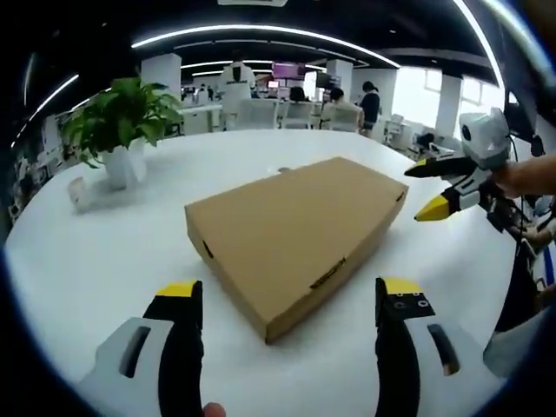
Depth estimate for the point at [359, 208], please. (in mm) approximately 197 millimeters
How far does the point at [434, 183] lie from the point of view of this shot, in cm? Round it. approximately 52 centimeters
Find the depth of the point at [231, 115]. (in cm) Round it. approximately 212 centimeters
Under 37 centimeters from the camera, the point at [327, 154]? no
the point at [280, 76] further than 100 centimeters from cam yes
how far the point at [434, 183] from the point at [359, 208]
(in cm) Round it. approximately 59 centimeters
